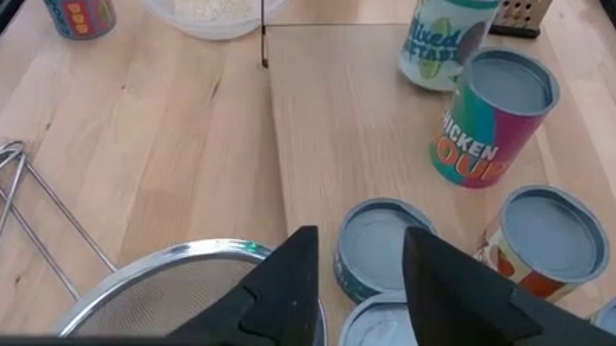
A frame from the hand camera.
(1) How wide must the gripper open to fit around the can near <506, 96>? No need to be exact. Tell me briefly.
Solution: Just about 0.06 m.
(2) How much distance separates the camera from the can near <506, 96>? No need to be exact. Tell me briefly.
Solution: Close to 0.31 m.
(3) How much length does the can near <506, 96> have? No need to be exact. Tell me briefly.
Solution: It measures roughly 0.10 m.
